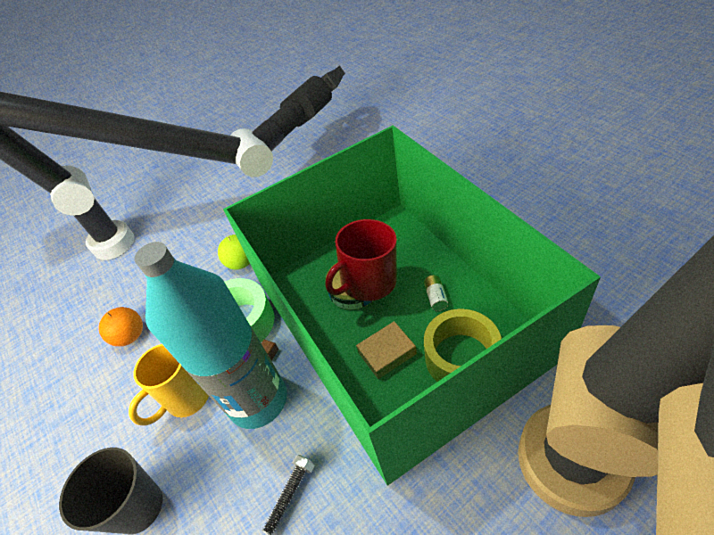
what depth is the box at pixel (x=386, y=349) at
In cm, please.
65.0 cm
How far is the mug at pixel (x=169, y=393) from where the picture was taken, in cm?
60.8 cm
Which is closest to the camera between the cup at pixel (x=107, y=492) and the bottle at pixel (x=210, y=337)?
the bottle
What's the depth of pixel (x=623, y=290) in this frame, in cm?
68.4 cm
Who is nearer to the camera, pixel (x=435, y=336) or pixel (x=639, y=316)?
pixel (x=639, y=316)
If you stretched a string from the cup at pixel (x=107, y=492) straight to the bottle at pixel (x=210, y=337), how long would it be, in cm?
28.3 cm
